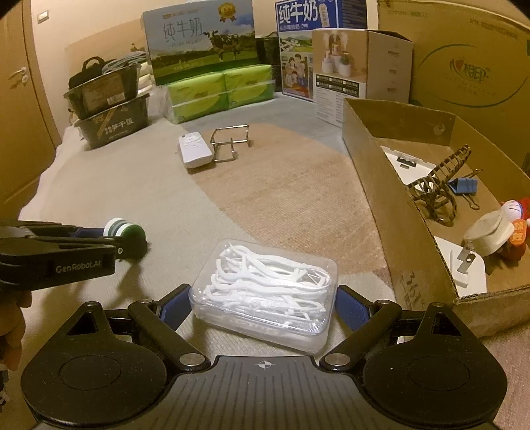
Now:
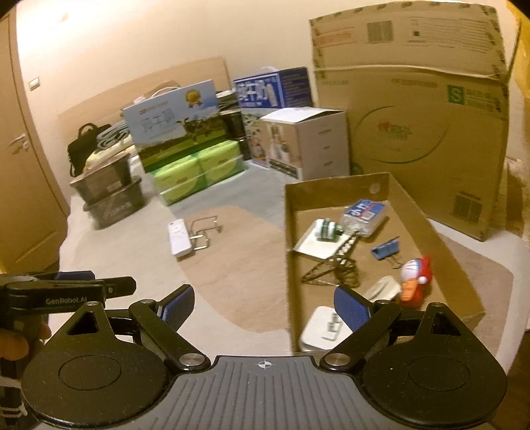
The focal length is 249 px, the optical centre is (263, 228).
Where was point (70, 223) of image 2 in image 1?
[59, 151]
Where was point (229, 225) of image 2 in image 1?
[264, 140]
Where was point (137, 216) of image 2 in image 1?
[139, 134]
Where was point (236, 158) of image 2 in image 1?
[266, 83]
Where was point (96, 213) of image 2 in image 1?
[89, 128]
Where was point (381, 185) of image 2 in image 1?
[445, 127]
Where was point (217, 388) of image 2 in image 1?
on the gripper
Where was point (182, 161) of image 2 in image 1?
[203, 75]
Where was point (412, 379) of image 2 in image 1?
on the gripper
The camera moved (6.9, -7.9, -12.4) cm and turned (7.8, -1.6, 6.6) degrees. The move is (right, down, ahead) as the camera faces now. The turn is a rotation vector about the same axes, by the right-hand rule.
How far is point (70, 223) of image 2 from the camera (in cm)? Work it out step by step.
Match in image 1: (59, 151)
Lens distortion: too large to triangulate
Depth ~ 75.9 cm
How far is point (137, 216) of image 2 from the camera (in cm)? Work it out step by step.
Match in image 1: (139, 134)
Lens distortion: too large to triangulate
Depth ~ 64.3 cm
